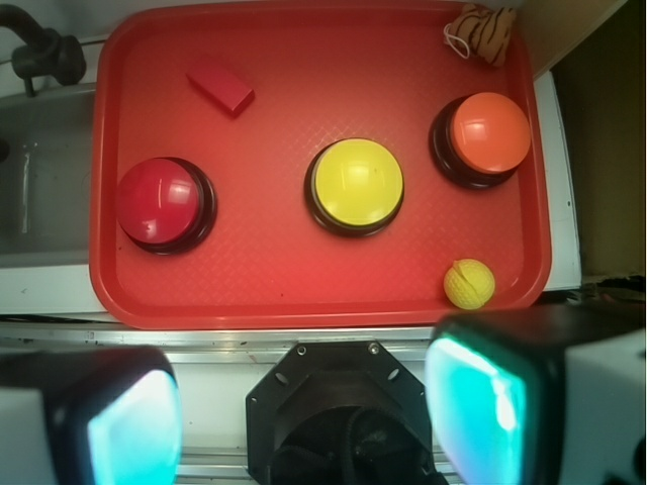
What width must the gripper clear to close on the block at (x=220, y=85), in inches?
Maybe 1.3 inches.
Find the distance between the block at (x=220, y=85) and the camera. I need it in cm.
Close to 29.4 centimeters.
